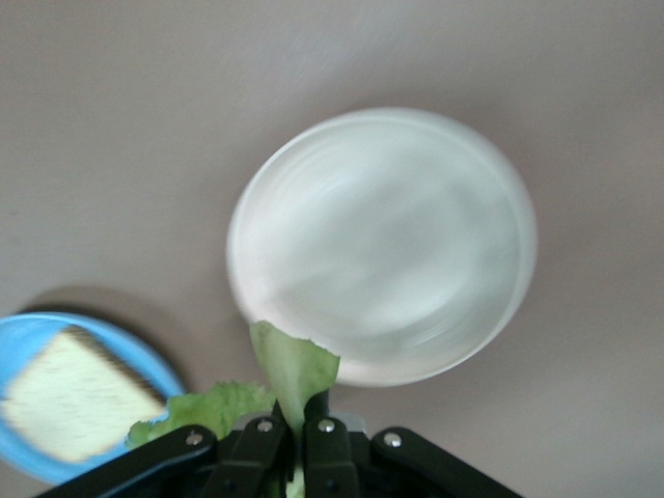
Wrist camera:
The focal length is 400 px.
Measured from the camera, the spot at pixel [117, 282] is 31 cm away.
Straight-line distance, the spot at pixel [278, 127] to the spot at pixel [403, 415]: 26 cm.
The spot at pixel [574, 288] lies at roughly 29 cm from the camera.
The spot at pixel [574, 288] and the spot at pixel [117, 282] are 35 cm apart.
